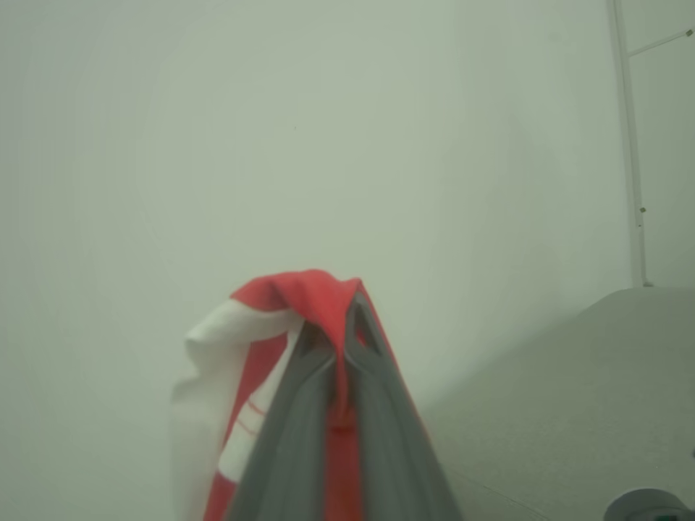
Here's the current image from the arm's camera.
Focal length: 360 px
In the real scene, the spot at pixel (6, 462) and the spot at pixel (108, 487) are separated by 12.8 cm, point to point.
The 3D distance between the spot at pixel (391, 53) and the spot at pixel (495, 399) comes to 70.1 cm.
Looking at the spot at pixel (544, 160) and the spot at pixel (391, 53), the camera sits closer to the spot at pixel (391, 53).
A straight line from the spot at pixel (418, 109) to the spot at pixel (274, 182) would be 36.2 cm long.
